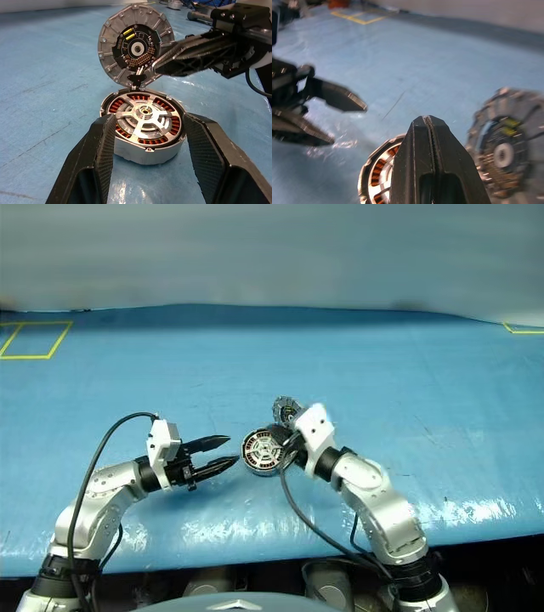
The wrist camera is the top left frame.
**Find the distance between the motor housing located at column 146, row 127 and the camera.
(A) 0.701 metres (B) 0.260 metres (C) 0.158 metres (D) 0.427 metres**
(C) 0.158 metres

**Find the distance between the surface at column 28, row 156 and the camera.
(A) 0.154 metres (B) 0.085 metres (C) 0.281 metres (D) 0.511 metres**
(A) 0.154 metres

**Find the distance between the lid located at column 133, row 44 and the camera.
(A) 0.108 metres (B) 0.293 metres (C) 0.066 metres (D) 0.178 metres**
(D) 0.178 metres

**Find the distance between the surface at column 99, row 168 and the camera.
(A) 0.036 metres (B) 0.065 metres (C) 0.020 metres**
(B) 0.065 metres

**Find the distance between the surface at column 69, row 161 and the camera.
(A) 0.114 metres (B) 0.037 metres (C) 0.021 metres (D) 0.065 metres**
(D) 0.065 metres

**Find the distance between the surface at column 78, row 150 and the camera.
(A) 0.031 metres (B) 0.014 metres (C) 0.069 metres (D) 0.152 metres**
(C) 0.069 metres

